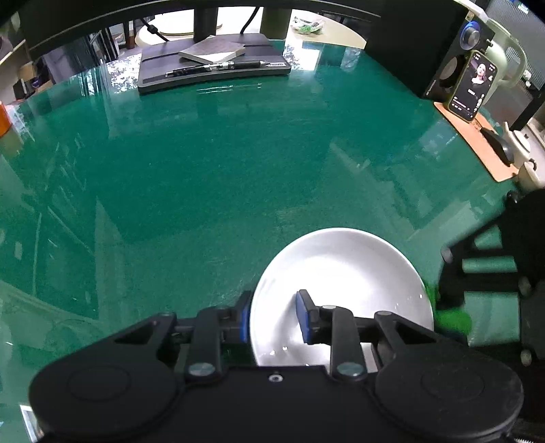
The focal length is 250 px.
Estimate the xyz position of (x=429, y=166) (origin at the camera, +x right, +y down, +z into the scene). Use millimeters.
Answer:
(204, -92, 286)

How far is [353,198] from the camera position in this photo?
235mm

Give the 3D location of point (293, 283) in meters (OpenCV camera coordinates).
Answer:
(0.010, 0.030, 0.154)

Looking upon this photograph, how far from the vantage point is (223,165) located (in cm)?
22.9

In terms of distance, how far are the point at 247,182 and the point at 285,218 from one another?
49mm

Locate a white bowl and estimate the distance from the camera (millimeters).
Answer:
[343,269], 165 millimeters

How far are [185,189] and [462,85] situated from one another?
539 millimetres

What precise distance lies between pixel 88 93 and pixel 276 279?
39.7cm

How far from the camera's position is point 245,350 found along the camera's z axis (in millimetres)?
153

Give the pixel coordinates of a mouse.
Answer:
[499,146]

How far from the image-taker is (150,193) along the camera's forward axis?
20.3cm

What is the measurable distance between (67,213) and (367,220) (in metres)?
0.288

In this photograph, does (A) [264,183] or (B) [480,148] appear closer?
(A) [264,183]

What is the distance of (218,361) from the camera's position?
63 millimetres

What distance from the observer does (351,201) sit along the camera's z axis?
0.233m

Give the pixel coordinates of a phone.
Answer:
(473, 87)

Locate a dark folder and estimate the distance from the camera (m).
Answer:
(211, 71), 0.289 m

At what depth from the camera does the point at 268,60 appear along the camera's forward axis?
320 millimetres

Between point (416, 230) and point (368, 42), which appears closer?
point (416, 230)

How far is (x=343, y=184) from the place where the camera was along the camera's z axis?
0.241 m

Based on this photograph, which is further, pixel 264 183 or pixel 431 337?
pixel 264 183
